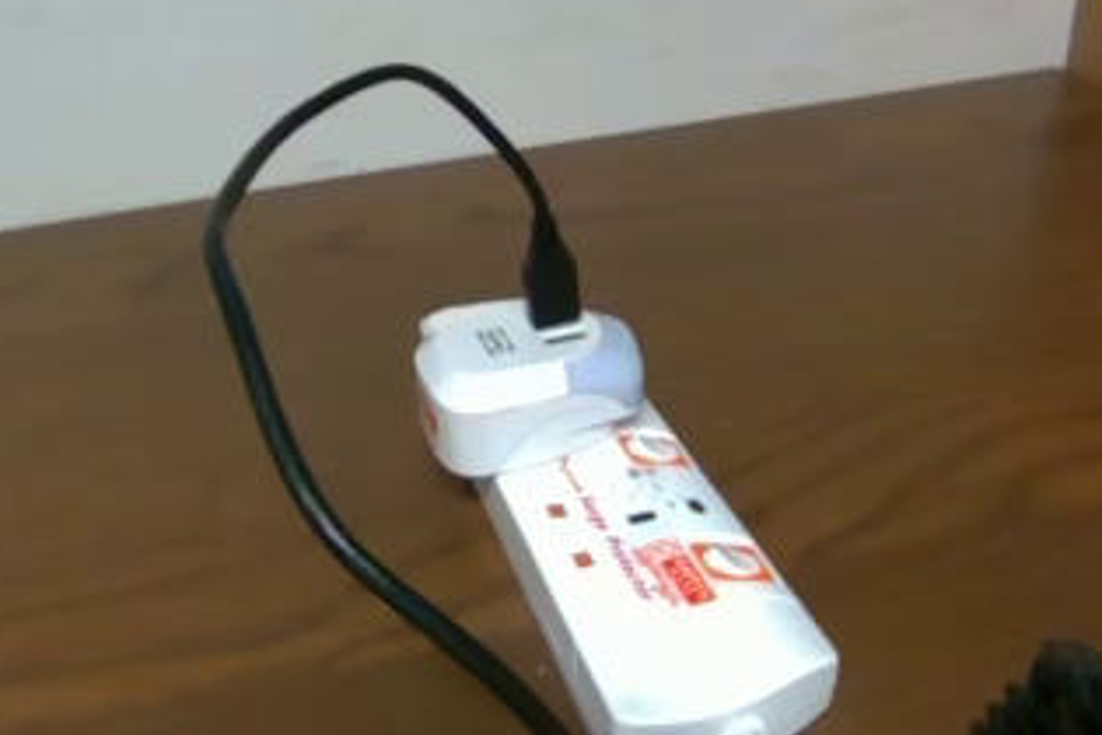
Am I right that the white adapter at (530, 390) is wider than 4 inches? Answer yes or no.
no
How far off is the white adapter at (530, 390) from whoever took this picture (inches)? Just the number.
13
